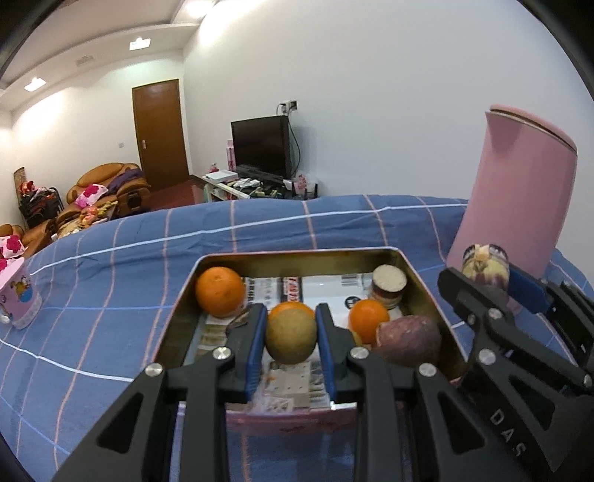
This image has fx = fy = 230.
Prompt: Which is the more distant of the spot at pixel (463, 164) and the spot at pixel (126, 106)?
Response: The spot at pixel (126, 106)

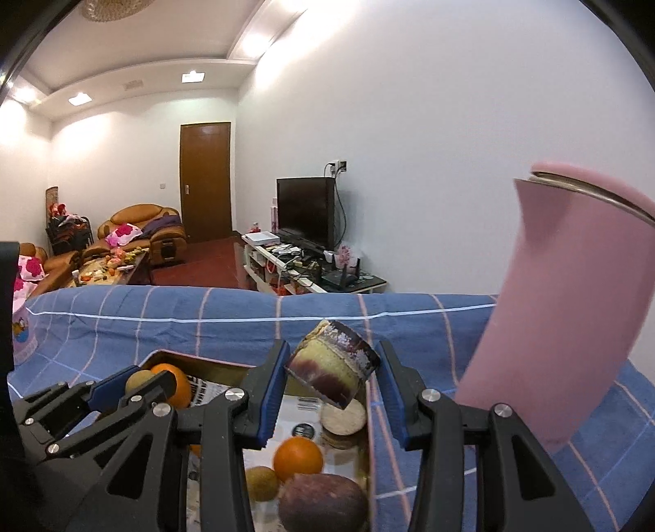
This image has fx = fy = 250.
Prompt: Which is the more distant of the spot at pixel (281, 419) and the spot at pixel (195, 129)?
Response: The spot at pixel (195, 129)

